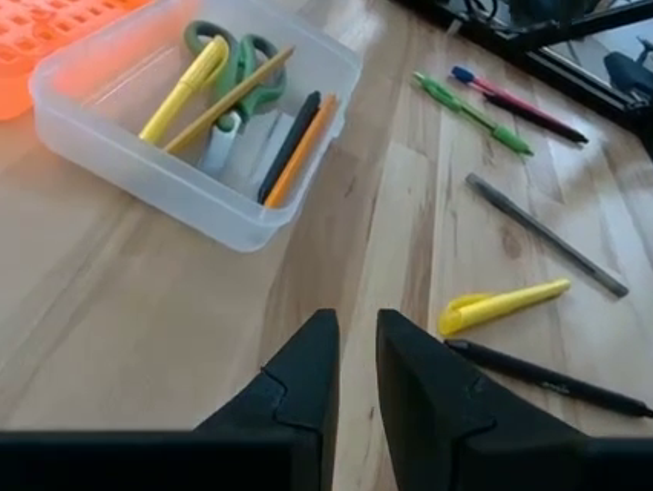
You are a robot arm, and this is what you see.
For the TCP to aim directly at the yellow marker seen at (180, 94), the required in-plane correction is 9.0 cm to the left and 4.2 cm up.
Only counting the approach direction, the yellow marker seen at (180, 94) is forward of the fingertip plane by 20.2 cm.
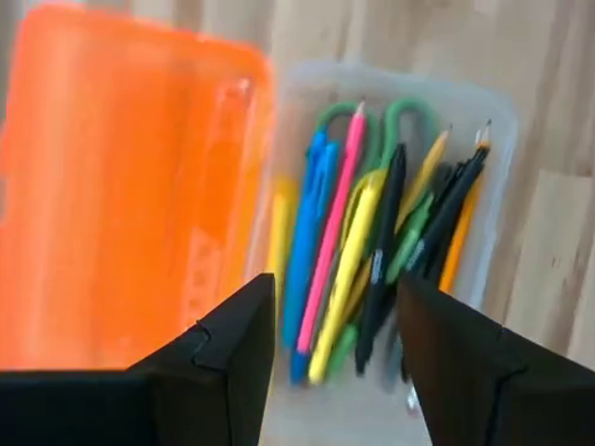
For the TCP to aim directly at the green scissor handles seen at (391, 123), the required in-plane correction is 4.0 cm to the right and 3.2 cm up.
Only counting the approach direction, the green scissor handles seen at (391, 123) is forward of the fingertip plane by 14.9 cm.
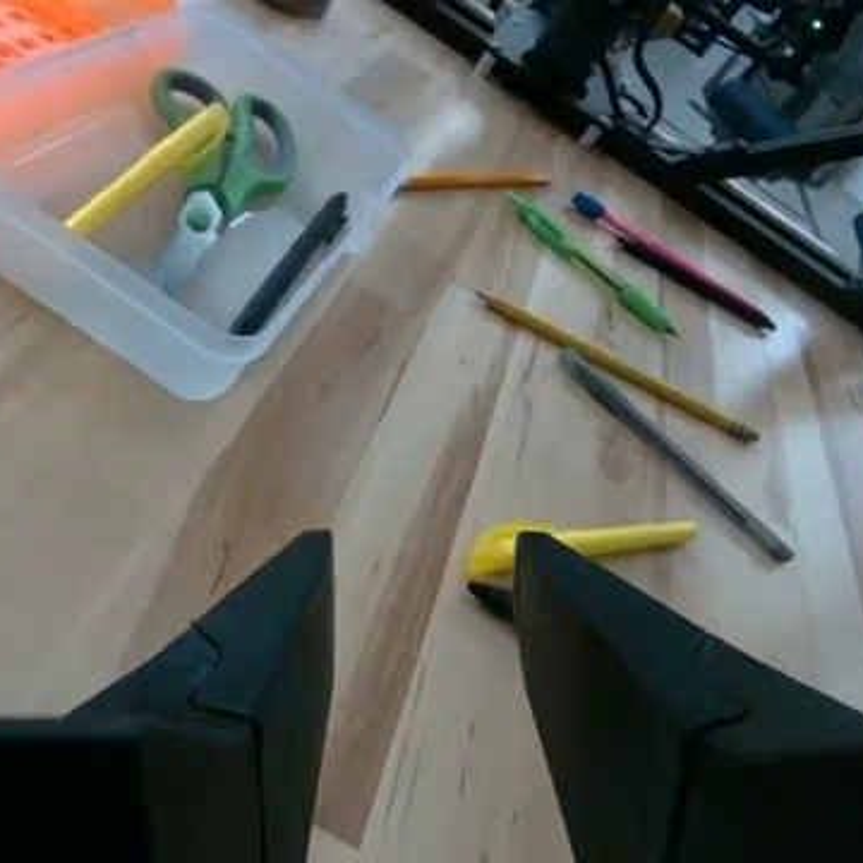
For the TCP to aim directly at the yellow marker seen at (142, 178), the required in-plane correction is 9.9 cm to the left and 4.7 cm up.
Only counting the approach direction, the yellow marker seen at (142, 178) is forward of the fingertip plane by 22.8 cm.
